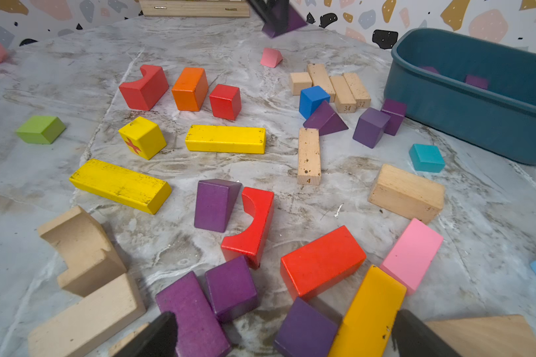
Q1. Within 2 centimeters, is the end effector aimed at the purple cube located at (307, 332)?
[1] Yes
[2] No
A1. 2

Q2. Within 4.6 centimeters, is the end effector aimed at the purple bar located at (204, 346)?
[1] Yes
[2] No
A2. 2

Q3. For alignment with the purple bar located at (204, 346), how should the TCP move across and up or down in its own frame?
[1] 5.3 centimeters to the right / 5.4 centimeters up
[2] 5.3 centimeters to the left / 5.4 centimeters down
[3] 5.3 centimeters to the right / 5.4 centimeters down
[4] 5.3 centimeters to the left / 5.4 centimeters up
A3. 2

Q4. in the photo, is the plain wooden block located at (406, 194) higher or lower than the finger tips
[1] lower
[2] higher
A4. 2

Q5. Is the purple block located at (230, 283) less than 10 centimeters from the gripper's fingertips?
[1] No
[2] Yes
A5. 2

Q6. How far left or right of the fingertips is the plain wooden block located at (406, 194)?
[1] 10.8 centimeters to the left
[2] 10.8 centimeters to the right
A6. 2

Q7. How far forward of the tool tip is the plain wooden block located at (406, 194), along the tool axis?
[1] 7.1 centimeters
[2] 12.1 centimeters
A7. 2

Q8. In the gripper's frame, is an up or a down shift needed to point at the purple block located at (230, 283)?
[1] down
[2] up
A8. 1

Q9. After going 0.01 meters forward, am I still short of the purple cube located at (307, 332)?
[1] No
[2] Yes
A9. 2

